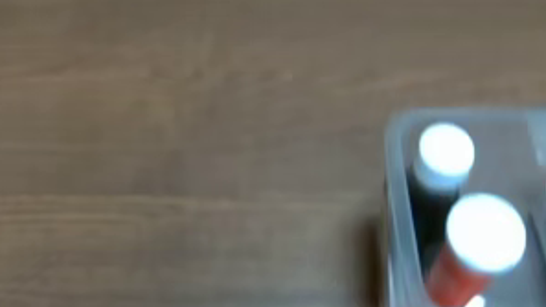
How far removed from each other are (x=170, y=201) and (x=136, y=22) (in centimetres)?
18.5

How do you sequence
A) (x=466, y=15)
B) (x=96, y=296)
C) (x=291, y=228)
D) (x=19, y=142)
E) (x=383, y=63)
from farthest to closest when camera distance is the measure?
(x=466, y=15) > (x=383, y=63) > (x=19, y=142) > (x=291, y=228) > (x=96, y=296)

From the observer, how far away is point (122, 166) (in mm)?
438

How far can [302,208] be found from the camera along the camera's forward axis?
422mm

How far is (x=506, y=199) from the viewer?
0.429 m

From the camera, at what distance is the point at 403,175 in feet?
1.055

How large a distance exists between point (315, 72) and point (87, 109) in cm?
18.3

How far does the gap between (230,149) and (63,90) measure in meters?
0.145

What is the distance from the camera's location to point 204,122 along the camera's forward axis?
0.464 metres

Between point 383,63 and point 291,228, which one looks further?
point 383,63

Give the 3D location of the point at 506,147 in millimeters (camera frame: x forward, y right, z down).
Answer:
(371, 147, -3)

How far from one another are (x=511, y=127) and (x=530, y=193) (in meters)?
0.104

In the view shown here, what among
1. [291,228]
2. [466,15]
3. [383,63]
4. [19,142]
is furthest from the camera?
[466,15]

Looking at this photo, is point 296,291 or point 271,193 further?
point 271,193

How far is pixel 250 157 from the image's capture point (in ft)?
1.464

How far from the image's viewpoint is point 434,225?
1.113 feet

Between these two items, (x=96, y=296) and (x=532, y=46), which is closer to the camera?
(x=96, y=296)

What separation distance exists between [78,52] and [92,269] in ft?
0.654

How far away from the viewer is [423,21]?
1.764ft

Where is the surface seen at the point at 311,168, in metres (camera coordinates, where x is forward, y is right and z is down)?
(0.442, 0.029, 0.011)

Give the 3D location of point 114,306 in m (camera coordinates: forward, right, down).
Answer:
(0.377, -0.099, 0.097)

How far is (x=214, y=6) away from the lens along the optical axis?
0.539 m

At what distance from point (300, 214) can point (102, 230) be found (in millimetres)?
136
